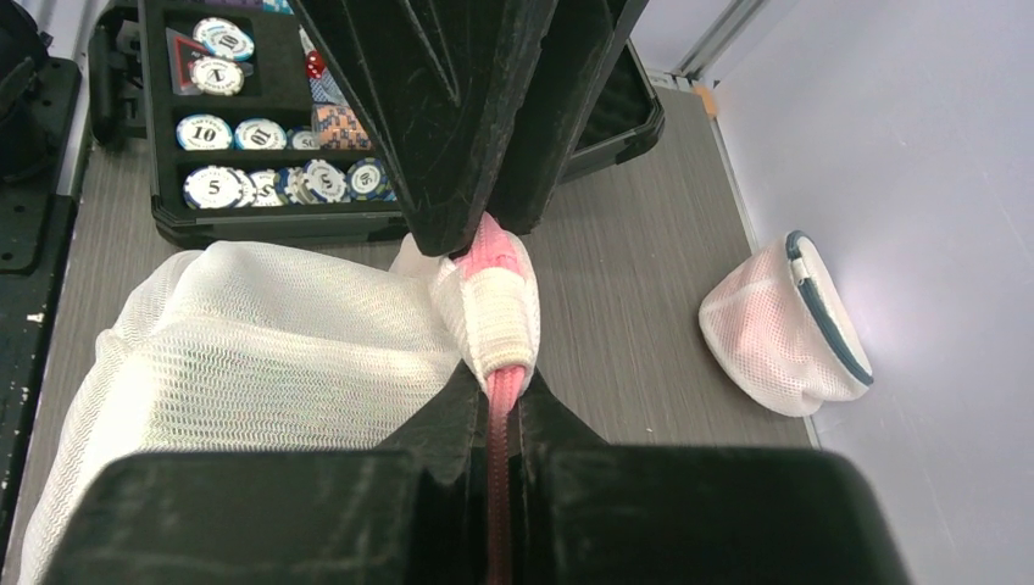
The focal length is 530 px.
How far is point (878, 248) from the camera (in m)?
0.556
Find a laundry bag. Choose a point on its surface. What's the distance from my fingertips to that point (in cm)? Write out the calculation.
Where the fingertips would meet: at (499, 363), depth ≈ 14.9 cm
Laundry bag: at (777, 328), depth ≈ 52.0 cm
Forward = object depth − fingertip depth = 52.0 − 14.9 = 37.1 cm
Right of the fingertips ≈ 26.7 cm
Down from the fingertips ≈ 1.1 cm
Distance = √(forward² + right² + down²) = √(37.1² + 26.7² + 1.1²) = 45.7 cm
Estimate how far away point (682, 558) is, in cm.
3.1
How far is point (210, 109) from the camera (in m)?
0.428
